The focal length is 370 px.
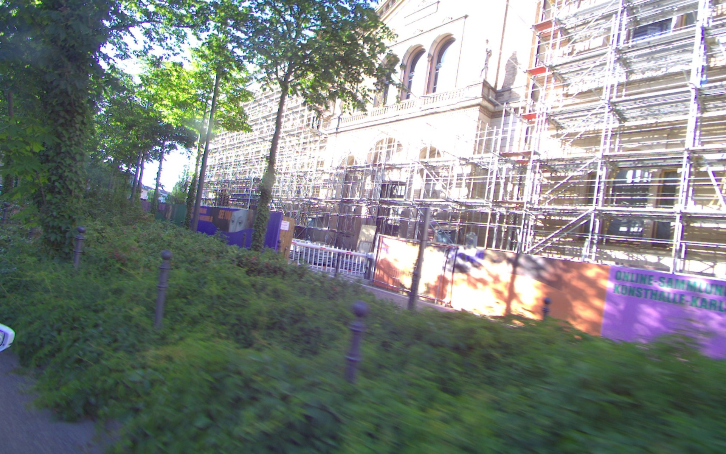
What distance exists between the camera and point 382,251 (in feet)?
50.3

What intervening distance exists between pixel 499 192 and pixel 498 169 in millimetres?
3200

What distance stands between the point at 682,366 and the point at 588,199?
1055cm

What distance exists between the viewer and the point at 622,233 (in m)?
16.0

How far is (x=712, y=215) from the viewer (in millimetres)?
12218

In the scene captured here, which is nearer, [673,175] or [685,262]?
[685,262]

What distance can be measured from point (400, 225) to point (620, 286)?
14083 millimetres

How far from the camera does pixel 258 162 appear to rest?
39.5 m

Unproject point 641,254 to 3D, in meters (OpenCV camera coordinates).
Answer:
(10.01, 0.58, 13.52)

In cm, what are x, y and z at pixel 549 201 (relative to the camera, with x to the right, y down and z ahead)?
(796, -149, 1608)

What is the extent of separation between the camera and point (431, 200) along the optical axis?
18502 millimetres

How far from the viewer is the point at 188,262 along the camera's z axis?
7.44m

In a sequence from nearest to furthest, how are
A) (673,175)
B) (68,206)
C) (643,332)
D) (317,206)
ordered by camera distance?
(68,206) < (643,332) < (673,175) < (317,206)

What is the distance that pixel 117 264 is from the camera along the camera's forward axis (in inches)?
226

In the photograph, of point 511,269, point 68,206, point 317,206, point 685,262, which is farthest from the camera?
point 317,206

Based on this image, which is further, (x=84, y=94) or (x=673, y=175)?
(x=673, y=175)

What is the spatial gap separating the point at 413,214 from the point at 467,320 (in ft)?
32.8

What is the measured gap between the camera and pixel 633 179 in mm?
15958

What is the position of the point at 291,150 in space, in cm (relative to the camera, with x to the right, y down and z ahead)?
(-722, -823, 3685)

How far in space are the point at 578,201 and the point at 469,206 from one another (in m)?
4.79

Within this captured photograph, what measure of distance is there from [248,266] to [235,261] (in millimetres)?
234

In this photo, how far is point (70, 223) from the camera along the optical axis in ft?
18.2

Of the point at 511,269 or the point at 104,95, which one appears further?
the point at 511,269
